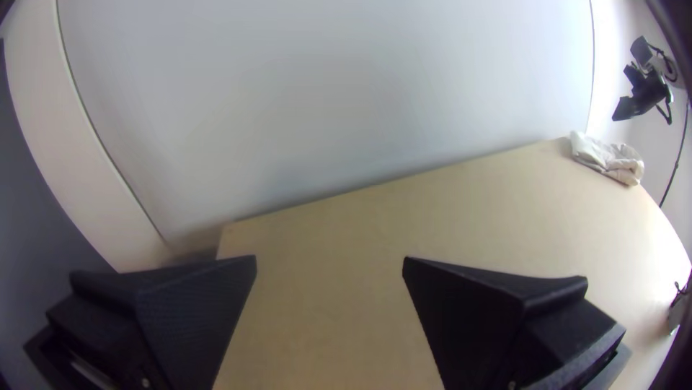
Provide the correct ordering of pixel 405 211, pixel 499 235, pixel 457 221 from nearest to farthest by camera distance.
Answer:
1. pixel 499 235
2. pixel 457 221
3. pixel 405 211

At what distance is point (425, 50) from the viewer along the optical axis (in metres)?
0.48

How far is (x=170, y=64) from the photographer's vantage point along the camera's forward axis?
43.9 centimetres

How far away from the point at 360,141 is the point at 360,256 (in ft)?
1.01

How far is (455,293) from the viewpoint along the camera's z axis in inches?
2.64

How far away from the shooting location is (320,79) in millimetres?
513

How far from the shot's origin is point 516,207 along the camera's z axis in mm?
405

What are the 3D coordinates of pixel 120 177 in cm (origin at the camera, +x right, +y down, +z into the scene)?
(-69.3, -7.5, 61.3)

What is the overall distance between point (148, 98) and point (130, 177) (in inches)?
11.44

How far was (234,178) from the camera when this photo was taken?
652mm

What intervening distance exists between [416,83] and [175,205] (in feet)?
2.57

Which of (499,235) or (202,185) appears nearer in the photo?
(499,235)

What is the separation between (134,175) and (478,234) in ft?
3.04

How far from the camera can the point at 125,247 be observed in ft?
2.67

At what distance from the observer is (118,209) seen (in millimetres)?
689

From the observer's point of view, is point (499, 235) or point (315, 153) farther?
point (315, 153)

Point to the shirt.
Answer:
[610, 157]

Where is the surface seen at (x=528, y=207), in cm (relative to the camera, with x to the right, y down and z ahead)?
(41.5, 1.6, 39.4)
